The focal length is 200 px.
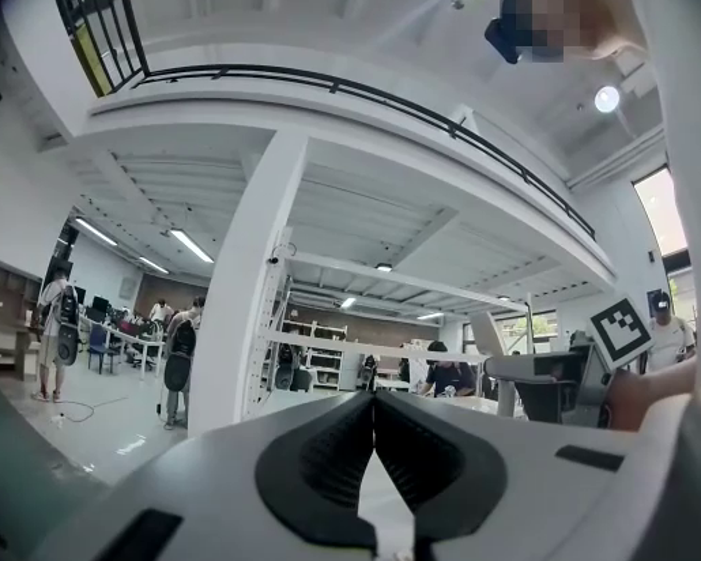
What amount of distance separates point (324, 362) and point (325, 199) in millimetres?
4744

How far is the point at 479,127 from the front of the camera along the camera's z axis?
2.719 metres

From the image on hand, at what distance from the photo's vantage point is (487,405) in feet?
4.192

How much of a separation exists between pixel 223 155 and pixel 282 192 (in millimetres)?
1302

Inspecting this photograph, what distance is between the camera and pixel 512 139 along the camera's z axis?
2693mm

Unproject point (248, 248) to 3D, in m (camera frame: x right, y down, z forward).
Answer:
(-0.480, -0.153, 0.927)

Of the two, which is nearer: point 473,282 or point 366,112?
point 366,112

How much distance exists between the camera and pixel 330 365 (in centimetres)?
563.3

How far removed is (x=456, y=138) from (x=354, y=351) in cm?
253.4

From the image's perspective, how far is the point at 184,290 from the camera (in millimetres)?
4823

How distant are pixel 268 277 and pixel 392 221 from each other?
1785mm

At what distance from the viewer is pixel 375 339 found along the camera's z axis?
207.36 inches

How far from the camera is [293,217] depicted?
102.04 inches

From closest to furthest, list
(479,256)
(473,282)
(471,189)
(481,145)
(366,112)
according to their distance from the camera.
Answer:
(366,112)
(471,189)
(481,145)
(479,256)
(473,282)

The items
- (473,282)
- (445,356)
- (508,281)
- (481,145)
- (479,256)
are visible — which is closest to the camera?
(445,356)

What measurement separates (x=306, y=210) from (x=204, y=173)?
4.063 ft

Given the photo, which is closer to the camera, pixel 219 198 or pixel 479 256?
pixel 219 198

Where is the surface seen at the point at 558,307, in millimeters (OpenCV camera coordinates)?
(4590, 522, 3233)

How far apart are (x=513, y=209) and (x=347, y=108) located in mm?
1618

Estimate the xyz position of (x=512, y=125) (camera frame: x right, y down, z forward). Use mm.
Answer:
(2706, -2763, 2481)

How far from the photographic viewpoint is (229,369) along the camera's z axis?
77.2 centimetres

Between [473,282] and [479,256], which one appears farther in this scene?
[473,282]

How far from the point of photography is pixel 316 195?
214.4cm
